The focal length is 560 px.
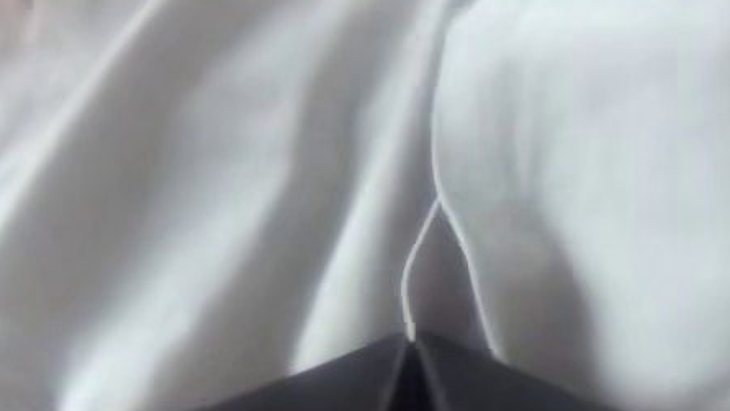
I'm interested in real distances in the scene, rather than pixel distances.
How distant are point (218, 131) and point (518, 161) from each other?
0.09 meters

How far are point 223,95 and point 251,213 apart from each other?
0.04 m

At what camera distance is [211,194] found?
0.15 metres

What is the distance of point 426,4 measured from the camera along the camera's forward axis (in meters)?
0.15

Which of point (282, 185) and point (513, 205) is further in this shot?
point (282, 185)

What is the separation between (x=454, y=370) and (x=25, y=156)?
0.17m

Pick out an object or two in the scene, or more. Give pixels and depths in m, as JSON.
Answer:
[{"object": "t-shirt", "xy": [678, 154], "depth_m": 0.112}]

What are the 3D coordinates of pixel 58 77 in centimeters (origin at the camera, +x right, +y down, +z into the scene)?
(-11.1, -4.5, 17.8)

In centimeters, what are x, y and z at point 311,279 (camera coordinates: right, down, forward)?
(-1.4, 1.9, 14.6)

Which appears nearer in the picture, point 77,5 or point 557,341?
point 557,341

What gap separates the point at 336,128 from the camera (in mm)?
148

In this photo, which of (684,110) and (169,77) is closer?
(684,110)

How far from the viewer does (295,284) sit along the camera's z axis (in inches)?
5.66

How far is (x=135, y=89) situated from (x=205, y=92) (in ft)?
0.08

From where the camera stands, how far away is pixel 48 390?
6.22 inches

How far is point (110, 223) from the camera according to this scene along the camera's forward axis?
6.31 inches

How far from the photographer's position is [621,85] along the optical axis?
0.12 meters

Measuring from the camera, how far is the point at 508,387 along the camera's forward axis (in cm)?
6.9
